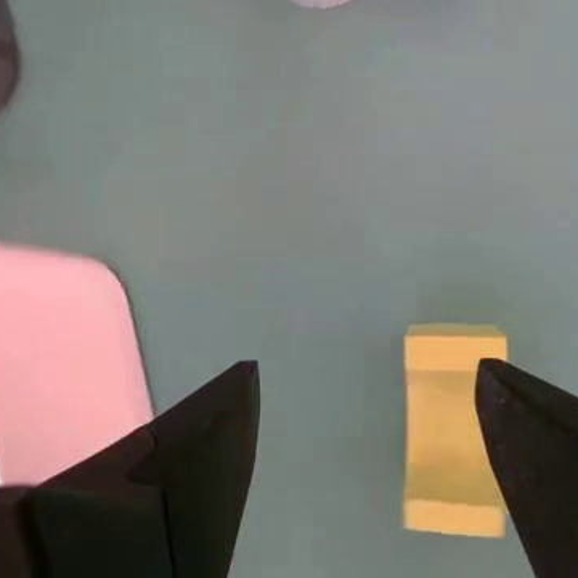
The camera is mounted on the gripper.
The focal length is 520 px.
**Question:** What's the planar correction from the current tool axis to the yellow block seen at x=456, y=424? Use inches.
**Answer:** right by 1.3; down by 1.5

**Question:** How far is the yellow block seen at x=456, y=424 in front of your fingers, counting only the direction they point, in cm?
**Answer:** 3.9

